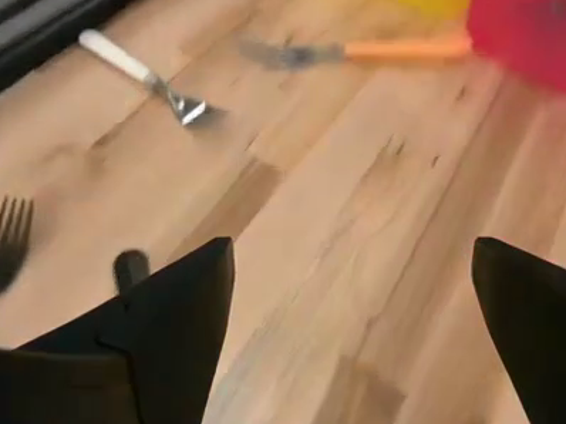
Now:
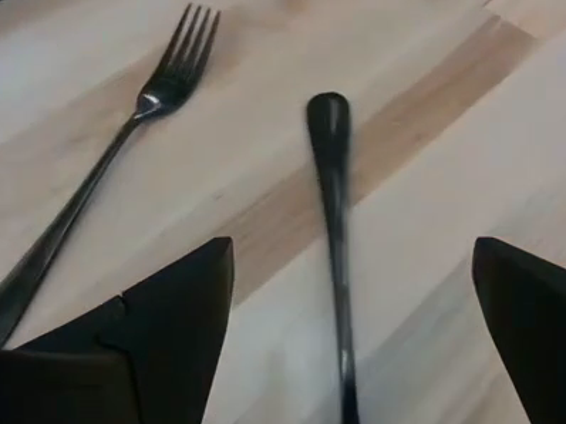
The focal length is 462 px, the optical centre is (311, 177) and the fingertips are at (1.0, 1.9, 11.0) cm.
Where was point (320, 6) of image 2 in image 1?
[120, 172]
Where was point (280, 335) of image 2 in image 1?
out of view
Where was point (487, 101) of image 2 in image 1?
[250, 229]
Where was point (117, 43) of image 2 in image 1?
out of view
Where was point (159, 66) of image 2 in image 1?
out of view
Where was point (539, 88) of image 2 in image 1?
[286, 212]
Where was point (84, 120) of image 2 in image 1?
out of view
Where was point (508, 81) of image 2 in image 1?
[264, 210]
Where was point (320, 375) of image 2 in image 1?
out of view
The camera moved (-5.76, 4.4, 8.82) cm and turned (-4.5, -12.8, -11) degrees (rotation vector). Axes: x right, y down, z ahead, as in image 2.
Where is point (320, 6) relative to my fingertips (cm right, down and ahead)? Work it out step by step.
In image 1: (120, 172)
Lens distortion: small
Corrected for the turn = (120, 172) rotated by (4.5, 12.8, 11) degrees = (238, 112)
Parallax in y = 112 - 6 = 106 px
Pixels from centre = 112 - 177 = -65 px
Depth = (focal length * move down - pixels from centre * move ahead) / parallax = (462 * 4.4 - (-65) * 8.82) / 106 = (2032.8 - (-573.3)) / 106 = 2606.1 / 106 = 24.6 cm
Right of the camera = (x - centre x) * depth / focal length = (320 - 311) * 24.6 / 462 = 0.5 cm
Down from the camera = (y - centre y) * depth / focal length = (6 - 177) * 24.6 / 462 = -9.1 cm
From the fingertips = (right, down, depth) - fingertips = (0.5, -9.1, 24.6) - (1.0, 1.9, 11.0) = (-0.5, -11.0, 13.6) cm
If I closed now, would that point be between the fingertips? no
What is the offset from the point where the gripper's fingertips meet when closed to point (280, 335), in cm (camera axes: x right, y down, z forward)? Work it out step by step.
In image 1: out of view, so can't triangulate
Depth: about 15.9 cm
Right of the camera = (x - centre x) * depth / focal length = (280 - 311) * 15.9 / 462 = -1.1 cm
Down from the camera = (y - centre y) * depth / focal length = (335 - 177) * 15.9 / 462 = 5.4 cm
From the fingertips = (right, down, depth) - fingertips = (-1.1, 5.4, 15.9) - (1.0, 1.9, 11.0) = (-2.1, 3.5, 4.9) cm
If I closed now, would that point be between the fingertips? no
